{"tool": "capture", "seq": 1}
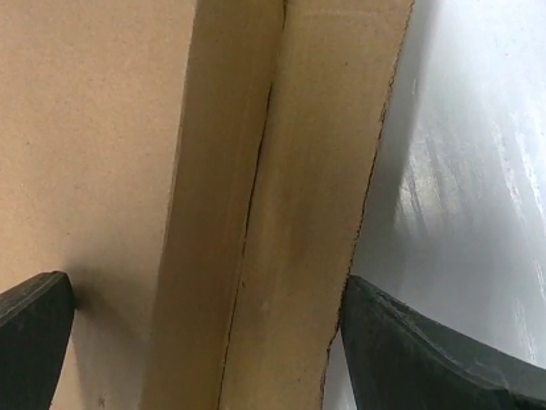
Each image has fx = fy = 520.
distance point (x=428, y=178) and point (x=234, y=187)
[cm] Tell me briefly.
~5.5 centimetres

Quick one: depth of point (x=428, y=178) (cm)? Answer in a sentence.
The depth is 15.2 centimetres.

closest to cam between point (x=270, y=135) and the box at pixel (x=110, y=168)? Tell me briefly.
Going with the box at pixel (x=110, y=168).

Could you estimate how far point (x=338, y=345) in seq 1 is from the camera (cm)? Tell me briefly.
16.5 centimetres, roughly.

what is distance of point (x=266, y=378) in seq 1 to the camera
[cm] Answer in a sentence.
It's about 16.2 centimetres away.

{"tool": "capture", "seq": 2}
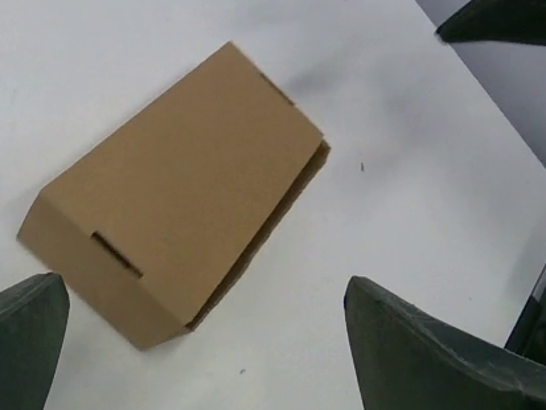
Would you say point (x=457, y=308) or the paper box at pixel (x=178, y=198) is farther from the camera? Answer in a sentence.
It would be point (x=457, y=308).

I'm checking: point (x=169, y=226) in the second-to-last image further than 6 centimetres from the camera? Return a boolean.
true

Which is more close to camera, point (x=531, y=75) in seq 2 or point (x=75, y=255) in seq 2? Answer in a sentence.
It's point (x=75, y=255) in seq 2.

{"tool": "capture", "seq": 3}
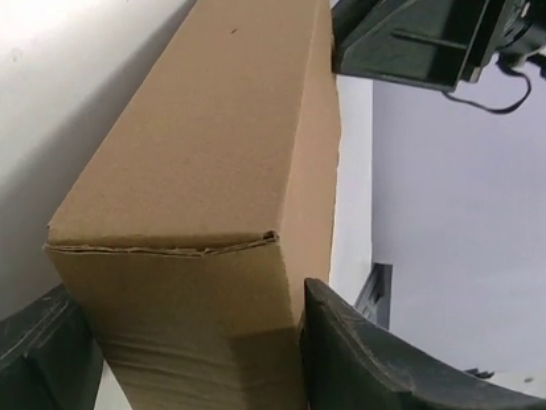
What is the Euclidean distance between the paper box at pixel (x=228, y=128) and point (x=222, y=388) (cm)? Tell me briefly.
6.4 centimetres

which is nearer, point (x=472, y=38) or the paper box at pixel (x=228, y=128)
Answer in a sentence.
The paper box at pixel (x=228, y=128) is closer to the camera.

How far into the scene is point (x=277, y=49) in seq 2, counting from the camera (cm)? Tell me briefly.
Close to 46.5 centimetres.

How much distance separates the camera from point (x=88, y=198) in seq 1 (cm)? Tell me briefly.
13.5 centimetres or so.

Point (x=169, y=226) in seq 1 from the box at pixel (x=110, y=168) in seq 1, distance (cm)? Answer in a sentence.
I get 2.3 centimetres.

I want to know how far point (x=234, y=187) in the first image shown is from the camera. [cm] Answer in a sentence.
I'd estimate 15.0 centimetres.

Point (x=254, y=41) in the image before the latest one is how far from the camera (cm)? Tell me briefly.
45.1 centimetres from the camera.

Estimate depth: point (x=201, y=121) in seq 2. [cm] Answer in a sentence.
The depth is 29.9 centimetres.

